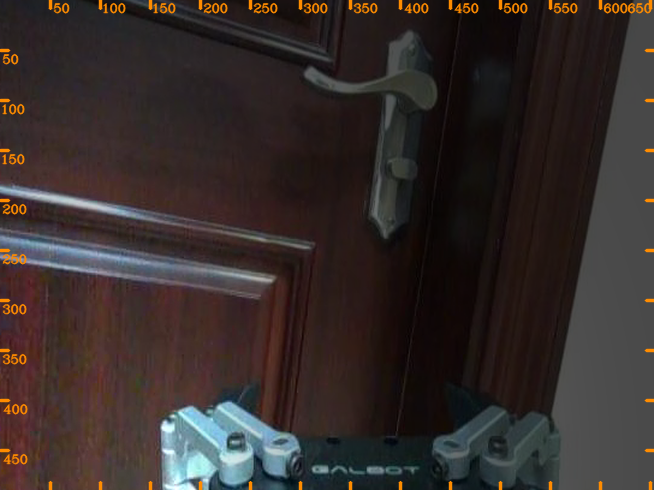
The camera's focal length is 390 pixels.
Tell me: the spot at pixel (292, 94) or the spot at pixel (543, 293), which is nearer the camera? the spot at pixel (543, 293)
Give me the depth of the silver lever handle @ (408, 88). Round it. roughly 35 cm
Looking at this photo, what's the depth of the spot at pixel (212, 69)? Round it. roughly 37 cm
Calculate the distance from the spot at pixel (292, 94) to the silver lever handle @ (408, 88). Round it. roughly 11 cm
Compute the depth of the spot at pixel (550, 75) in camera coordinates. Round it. roughly 30 cm
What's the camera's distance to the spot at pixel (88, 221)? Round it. roughly 36 cm
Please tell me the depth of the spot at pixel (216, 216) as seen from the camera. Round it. roughly 38 cm
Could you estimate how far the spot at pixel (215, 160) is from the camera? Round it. roughly 37 cm
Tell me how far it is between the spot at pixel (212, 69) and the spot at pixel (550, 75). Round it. roughly 29 cm
